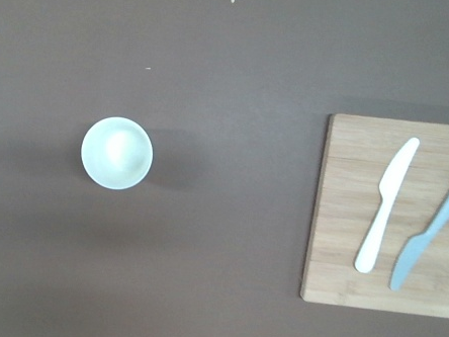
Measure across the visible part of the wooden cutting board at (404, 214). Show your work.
Physical size ≈ 23.7 cm
Edge pixels: (394, 311), (415, 122)
Size in pixels = √((415 − 394)² + (311 − 122)²) = 190 px
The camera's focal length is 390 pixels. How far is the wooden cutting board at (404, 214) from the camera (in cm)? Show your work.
Distance = focal length × physical size ÷ size in pixels = 390 × 23.7 ÷ 190 = 48.6 cm
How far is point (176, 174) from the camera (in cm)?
49.8
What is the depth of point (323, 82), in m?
0.472
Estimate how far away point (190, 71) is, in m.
0.477
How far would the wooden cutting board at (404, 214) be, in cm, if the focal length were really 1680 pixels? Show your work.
Distance = focal length × physical size ÷ size in pixels = 1680 × 23.7 ÷ 190 = 209.6 cm
